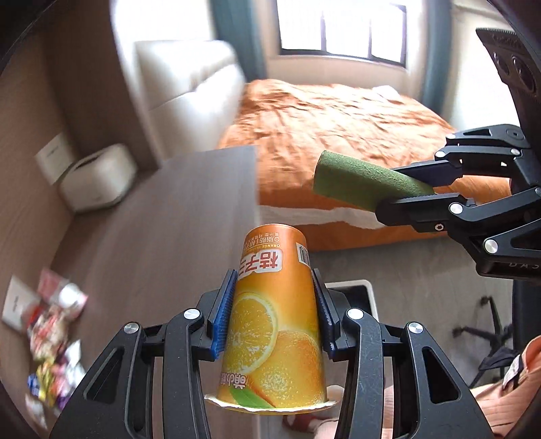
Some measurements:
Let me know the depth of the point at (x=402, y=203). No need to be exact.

10 cm.

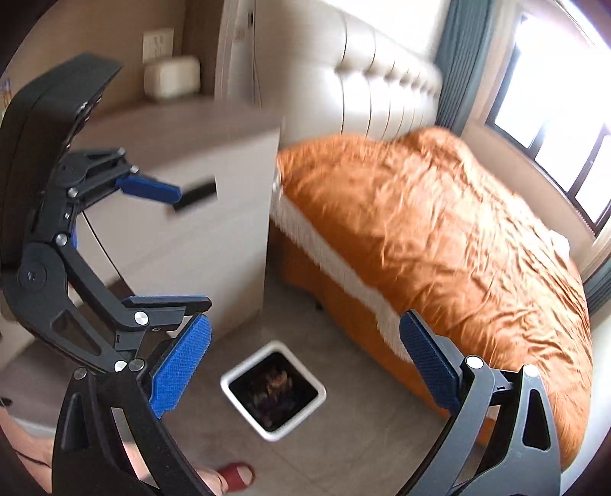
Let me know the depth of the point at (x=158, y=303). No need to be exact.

10 cm.

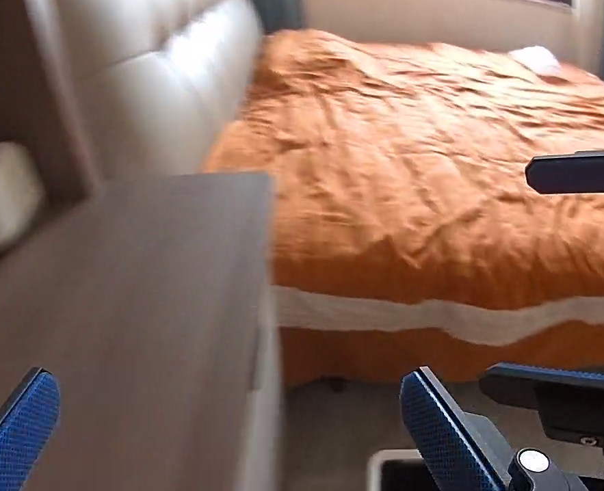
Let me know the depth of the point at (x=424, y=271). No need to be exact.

75 cm.

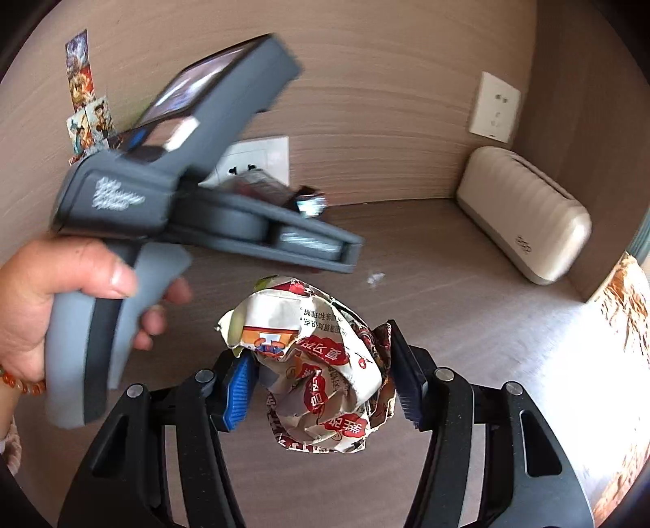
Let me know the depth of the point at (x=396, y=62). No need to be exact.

17 cm.

